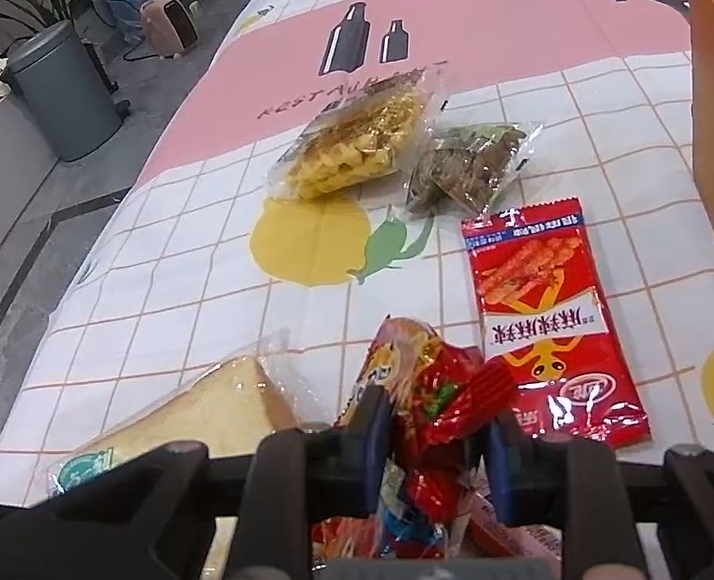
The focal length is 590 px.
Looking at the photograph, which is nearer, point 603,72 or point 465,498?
point 465,498

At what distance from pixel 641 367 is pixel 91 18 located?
287.5 cm

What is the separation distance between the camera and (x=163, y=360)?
337mm

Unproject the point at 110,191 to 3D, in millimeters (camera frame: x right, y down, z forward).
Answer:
(-665, -253, 1509)

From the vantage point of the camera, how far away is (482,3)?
21.14 inches

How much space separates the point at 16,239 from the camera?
5.067ft

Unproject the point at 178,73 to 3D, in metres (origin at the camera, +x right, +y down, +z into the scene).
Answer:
(-0.644, -0.745, 1.971)

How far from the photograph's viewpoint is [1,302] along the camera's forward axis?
4.404 ft

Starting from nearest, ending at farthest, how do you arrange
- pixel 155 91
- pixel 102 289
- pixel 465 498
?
pixel 465 498 → pixel 102 289 → pixel 155 91

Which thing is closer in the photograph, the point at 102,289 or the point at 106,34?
the point at 102,289

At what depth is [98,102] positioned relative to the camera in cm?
173.4

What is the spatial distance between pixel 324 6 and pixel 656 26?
402mm

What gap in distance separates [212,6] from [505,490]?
2865 millimetres

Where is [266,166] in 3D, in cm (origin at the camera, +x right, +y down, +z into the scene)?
(-6.8, -9.0, 44.0)

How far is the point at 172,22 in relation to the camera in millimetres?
2008

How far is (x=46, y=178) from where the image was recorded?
1763mm

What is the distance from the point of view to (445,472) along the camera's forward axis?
12.2 cm

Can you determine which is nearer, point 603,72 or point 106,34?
point 603,72

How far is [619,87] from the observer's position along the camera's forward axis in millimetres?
367

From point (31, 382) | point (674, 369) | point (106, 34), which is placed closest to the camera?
point (674, 369)

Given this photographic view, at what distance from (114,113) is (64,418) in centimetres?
171.1

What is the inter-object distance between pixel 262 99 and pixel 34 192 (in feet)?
4.989

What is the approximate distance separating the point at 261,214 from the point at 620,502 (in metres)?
0.349
